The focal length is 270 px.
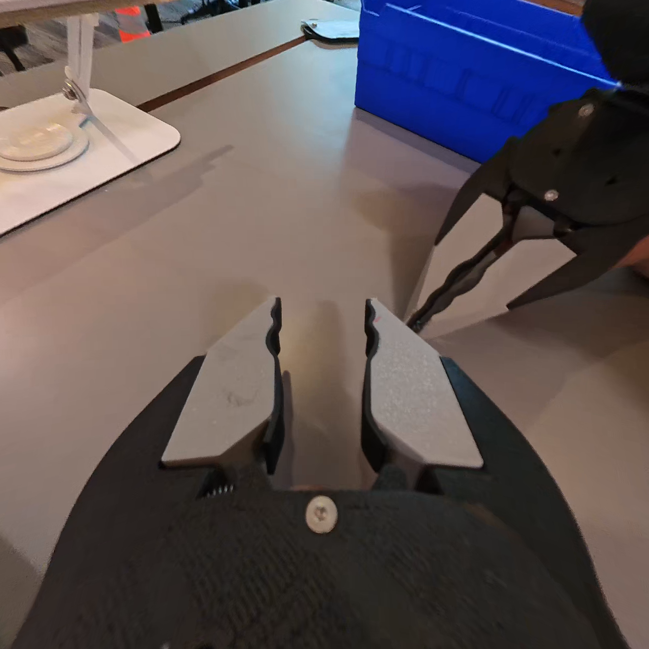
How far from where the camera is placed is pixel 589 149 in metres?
0.138

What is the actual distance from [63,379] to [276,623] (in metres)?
0.205

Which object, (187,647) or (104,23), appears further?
(104,23)

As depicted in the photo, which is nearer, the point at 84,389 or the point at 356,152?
the point at 84,389

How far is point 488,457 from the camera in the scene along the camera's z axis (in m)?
0.063

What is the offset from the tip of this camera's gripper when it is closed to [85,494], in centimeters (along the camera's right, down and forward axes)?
(-4.9, 5.0, -9.7)

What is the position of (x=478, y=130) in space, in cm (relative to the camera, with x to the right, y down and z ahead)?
(18.2, -22.8, 32.1)

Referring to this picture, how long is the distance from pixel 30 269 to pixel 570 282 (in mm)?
358

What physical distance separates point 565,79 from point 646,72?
23.6cm

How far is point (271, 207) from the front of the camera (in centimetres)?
26.8

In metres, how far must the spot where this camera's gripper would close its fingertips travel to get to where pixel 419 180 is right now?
0.250

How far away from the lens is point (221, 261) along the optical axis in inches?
9.02

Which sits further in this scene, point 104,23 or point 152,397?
point 104,23

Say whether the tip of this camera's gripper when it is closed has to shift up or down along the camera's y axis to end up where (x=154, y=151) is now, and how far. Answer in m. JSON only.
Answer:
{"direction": "up", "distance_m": 0.167}

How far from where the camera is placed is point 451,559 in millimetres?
44

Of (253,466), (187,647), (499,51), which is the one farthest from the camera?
(499,51)

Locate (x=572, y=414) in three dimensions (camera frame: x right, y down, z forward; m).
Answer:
(0.176, 0.064, 0.193)

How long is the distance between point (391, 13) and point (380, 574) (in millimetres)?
447

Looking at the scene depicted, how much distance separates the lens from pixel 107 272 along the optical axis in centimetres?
21.2

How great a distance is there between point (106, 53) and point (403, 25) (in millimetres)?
414

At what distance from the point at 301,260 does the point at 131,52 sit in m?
0.459

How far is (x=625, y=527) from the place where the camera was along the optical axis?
0.531ft

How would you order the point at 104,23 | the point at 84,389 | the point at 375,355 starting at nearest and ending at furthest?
the point at 375,355 → the point at 84,389 → the point at 104,23

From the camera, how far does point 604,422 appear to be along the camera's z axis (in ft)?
0.633

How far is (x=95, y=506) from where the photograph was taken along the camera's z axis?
0.054 m

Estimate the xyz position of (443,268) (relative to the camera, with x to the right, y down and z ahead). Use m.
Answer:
(0.080, -0.038, 0.184)

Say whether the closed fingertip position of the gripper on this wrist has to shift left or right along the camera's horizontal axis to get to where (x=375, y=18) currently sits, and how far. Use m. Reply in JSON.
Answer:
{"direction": "right", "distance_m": 0.056}
